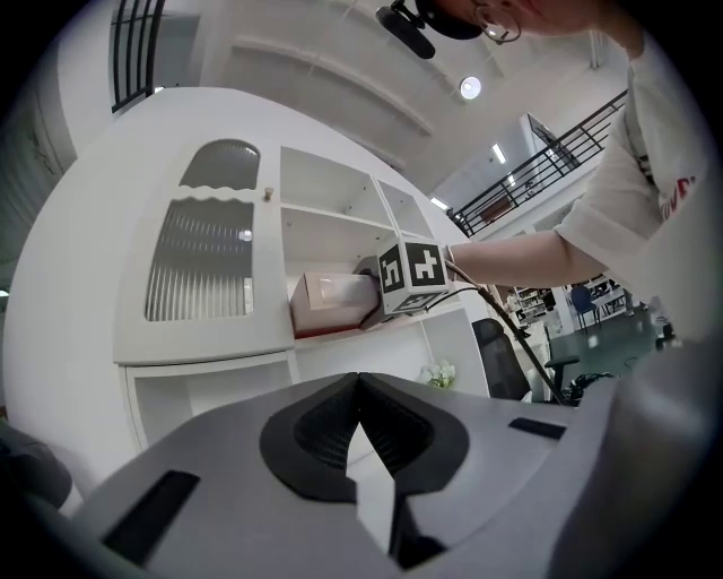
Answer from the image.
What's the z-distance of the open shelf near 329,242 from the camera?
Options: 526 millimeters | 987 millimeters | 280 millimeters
526 millimeters
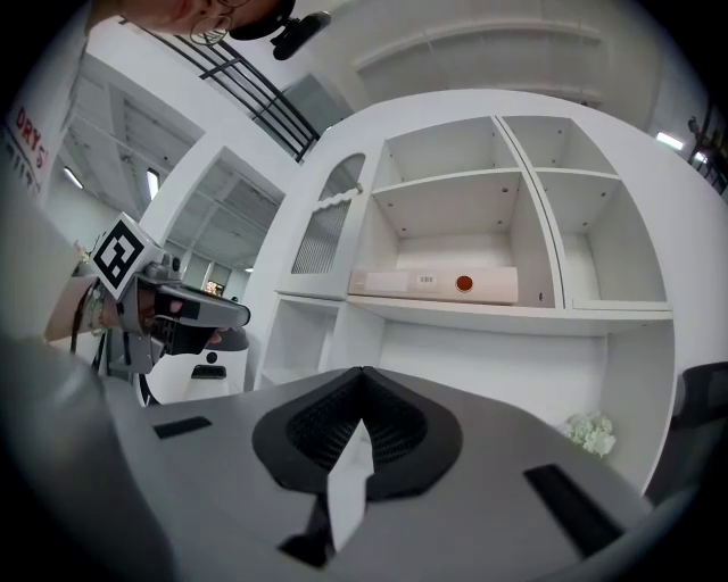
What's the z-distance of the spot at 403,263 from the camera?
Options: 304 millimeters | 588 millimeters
588 millimeters
